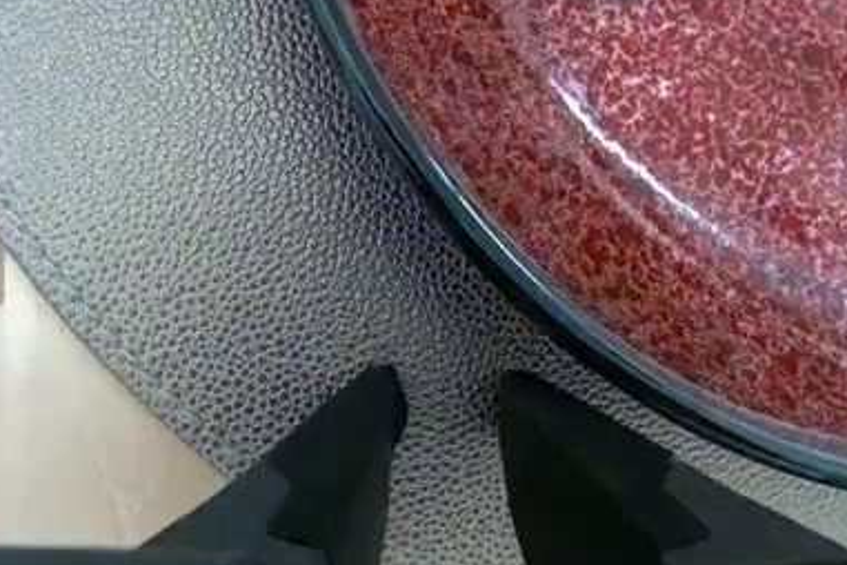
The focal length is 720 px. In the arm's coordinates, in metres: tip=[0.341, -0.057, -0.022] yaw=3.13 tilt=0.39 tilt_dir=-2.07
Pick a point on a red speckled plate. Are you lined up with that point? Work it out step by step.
Red speckled plate: at (721, 76)
Spot straight below the gripper: (446, 406)
Offset right in the image ~ 0.043 m
Offset up in the image ~ 0.051 m
Image right, in the arm's axes = (cos(yaw), sin(yaw)) = (cos(3.13), sin(3.13)) = (-1.000, 0.012)
Image up, in the arm's axes = (-sin(yaw), cos(yaw)) = (-0.012, -1.000)
Move = offset right * image right + offset up * image up = 0.043 * (-1.000, 0.012) + 0.051 * (-0.012, -1.000) = (-0.044, -0.050) m
Goal = tip + move = (0.341, -0.057) + (-0.044, -0.050) = (0.297, -0.107) m
Distance to move = sqrt((-0.044)**2 + (-0.050)**2) = 0.067 m
Lined up (within 0.02 m)? 0.067 >= 0.02, so no
